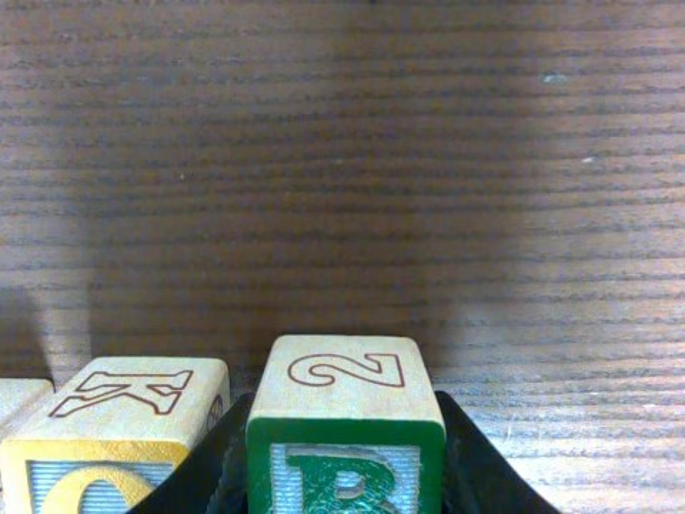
Point (117, 236) has a depth from the camera of 9.3 cm.
Point (445, 232) appears at a camera distance of 9.5 cm.
distance from point (89, 112) to point (117, 236) is roughly 2.4 cm
Looking through the camera, point (89, 112) is about 8.8 cm away.
The camera is separated from point (56, 276) by 9.4 cm.
The camera is separated from point (514, 420) by 10.5 cm.
Measured from the camera, point (403, 327) is 9.9 cm away.
The direct distance between point (56, 276) and point (628, 273) works out to 12.0 cm.
